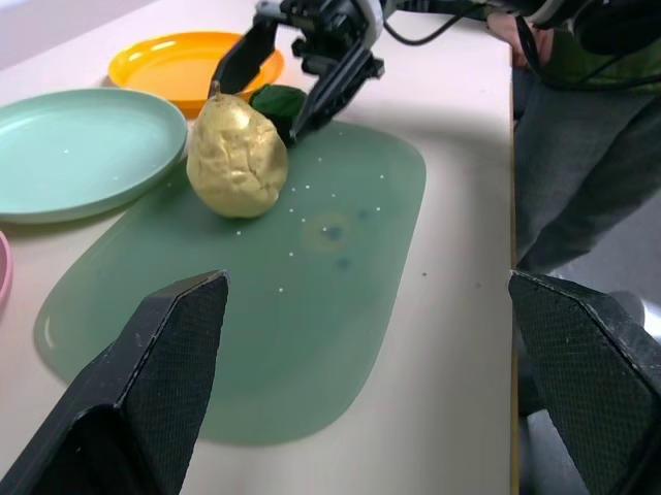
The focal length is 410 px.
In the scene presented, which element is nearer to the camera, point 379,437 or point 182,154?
point 379,437

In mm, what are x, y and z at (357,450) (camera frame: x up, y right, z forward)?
(-96, 13, 193)

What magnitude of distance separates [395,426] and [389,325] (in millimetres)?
61

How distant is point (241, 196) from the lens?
0.882 feet

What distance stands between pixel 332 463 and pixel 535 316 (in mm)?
138

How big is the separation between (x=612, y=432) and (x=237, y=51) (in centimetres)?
33.6

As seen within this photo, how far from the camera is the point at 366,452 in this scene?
19.3cm

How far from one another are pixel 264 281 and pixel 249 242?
3.7 centimetres

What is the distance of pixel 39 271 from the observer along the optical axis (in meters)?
0.262

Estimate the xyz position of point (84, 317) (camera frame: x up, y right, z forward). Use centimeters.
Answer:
(-4.0, -14.4, 23.7)

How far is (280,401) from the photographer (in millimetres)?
206

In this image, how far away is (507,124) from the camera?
43.1 centimetres

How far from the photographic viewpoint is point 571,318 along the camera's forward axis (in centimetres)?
7.6

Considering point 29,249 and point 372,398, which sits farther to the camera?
point 29,249

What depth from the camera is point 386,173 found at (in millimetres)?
351

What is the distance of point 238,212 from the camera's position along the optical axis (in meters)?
0.282

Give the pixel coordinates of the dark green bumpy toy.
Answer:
(280,101)
